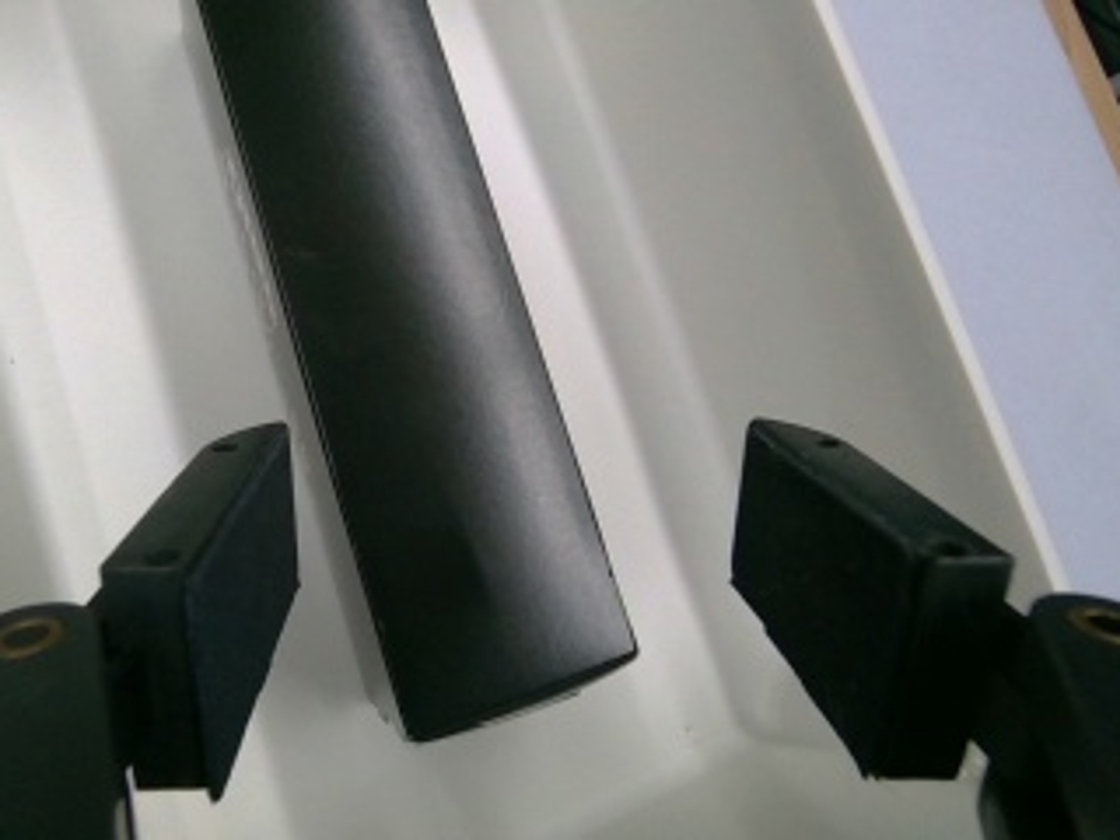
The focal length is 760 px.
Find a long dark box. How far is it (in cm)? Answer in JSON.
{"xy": [488, 582], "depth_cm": 14.4}
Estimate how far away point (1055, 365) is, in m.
0.287
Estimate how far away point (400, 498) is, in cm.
14.3
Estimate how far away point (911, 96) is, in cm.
29.1
